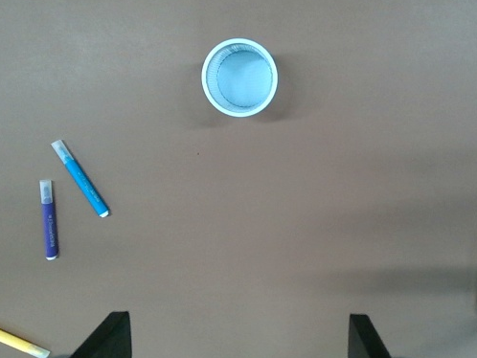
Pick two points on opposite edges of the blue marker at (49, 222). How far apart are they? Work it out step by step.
Physical size ≈ 13.2 cm
Edge pixels: (46, 180), (52, 260)
Size in the image = √((52 - 46)² + (260 - 180)²) = 80 px
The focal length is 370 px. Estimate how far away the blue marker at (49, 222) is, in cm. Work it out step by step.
Distance = focal length × physical size / size in the image = 370 × 13.2 / 80 = 61.0 cm
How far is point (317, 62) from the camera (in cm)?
52.5
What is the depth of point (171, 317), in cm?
63.4
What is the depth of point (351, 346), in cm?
14.0
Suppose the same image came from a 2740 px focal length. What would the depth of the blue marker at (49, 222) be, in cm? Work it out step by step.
Distance = focal length × physical size / size in the image = 2740 × 13.2 / 80 = 452.1 cm
